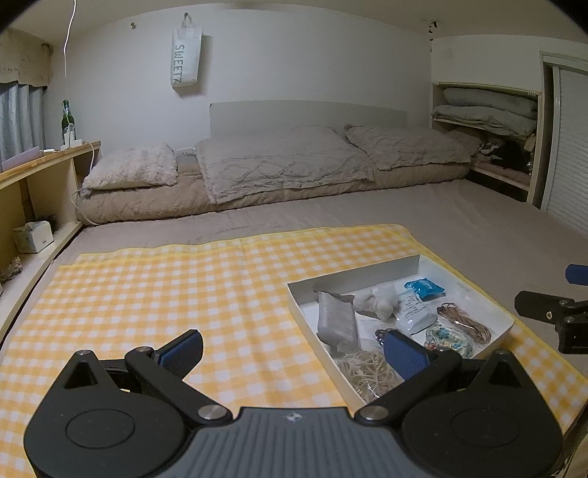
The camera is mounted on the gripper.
Question: From the camera, how far is the surface at (x=522, y=203) (cm)? Leave out the unit.
Answer: 103.7

Question: Is the surface at (x=131, y=463) in front of the surface at (x=495, y=381), as seen from the camera? Answer yes or no.
Answer: Yes

Question: I want to know how far the surface at (x=71, y=184) is from the camera. Answer in cm. Leave out the unit.
Answer: 74.6

Question: What is the true 3D distance from the surface at (x=495, y=381) to the surface at (x=71, y=184) (cm)? Leave out the unit.
Answer: 118.6

